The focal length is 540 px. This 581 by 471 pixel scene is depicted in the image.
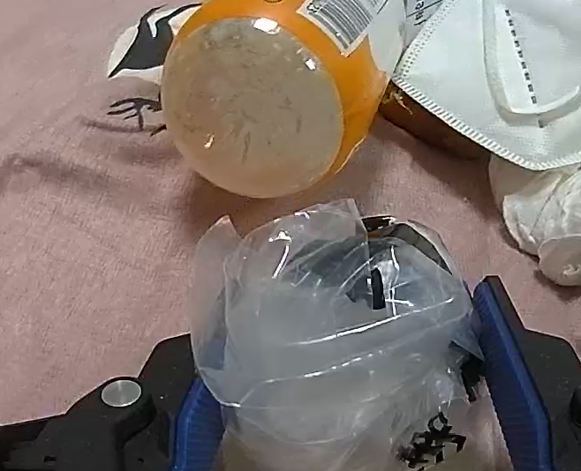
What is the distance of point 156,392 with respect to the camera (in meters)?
0.093

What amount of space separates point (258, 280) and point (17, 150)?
0.119m

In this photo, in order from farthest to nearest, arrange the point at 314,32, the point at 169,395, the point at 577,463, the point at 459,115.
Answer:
1. the point at 459,115
2. the point at 314,32
3. the point at 169,395
4. the point at 577,463

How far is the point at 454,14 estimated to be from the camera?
19.3cm

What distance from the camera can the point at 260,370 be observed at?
0.314 feet

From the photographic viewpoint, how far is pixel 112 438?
0.076 m

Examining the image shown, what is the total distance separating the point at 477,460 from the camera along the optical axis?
0.407 feet

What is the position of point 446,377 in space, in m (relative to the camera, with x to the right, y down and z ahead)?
(0.030, 0.028, 0.101)

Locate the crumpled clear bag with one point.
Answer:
(333, 355)

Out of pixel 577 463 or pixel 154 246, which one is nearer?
pixel 577 463

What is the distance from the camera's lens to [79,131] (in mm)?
180

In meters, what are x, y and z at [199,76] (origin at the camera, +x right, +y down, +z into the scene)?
(-0.024, -0.040, 0.134)

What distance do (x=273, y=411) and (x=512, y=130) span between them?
0.131 metres

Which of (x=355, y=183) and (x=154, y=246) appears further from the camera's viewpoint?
(x=355, y=183)

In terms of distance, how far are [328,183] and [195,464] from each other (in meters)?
0.120

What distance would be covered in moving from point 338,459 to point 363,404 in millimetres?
14

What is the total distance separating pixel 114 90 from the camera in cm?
19.8

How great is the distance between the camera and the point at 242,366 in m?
0.097
